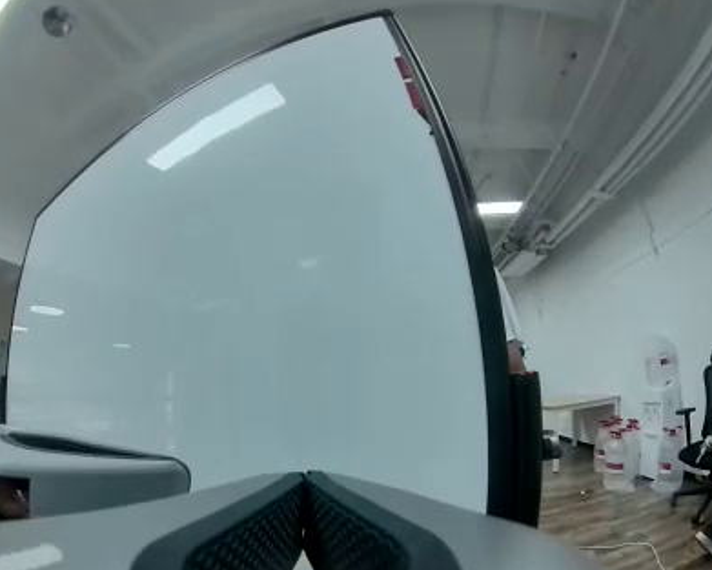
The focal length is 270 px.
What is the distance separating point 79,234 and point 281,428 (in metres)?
0.635

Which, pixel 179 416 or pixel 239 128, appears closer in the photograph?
pixel 179 416

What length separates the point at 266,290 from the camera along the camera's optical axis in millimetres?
273

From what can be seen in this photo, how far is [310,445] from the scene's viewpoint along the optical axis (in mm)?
214

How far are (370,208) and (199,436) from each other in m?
0.301

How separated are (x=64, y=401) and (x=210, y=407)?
15.11 inches

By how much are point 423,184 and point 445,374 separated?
0.593ft

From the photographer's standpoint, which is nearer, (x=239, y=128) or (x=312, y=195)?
(x=312, y=195)

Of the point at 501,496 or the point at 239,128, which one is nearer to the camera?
the point at 501,496

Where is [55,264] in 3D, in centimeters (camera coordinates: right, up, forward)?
(-70.9, 8.7, 43.7)

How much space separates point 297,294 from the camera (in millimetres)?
265

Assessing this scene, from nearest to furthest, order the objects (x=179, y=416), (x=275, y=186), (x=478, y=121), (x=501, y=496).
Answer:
(x=501, y=496)
(x=179, y=416)
(x=275, y=186)
(x=478, y=121)

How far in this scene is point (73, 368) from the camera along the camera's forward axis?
31.6 centimetres

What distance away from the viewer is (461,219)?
0.256 m

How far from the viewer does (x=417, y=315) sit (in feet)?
0.774

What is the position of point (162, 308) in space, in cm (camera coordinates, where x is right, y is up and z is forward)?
(-24.6, -2.3, 30.0)

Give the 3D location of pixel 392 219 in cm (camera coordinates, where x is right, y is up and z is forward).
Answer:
(3.5, 6.3, 27.0)

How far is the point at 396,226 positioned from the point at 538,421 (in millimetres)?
204

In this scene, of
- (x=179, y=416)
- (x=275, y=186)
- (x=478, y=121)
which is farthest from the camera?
(x=478, y=121)

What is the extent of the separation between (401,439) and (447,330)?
98 millimetres

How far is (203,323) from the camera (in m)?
0.278

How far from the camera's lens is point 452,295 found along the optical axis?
0.236 m

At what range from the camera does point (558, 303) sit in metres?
3.685
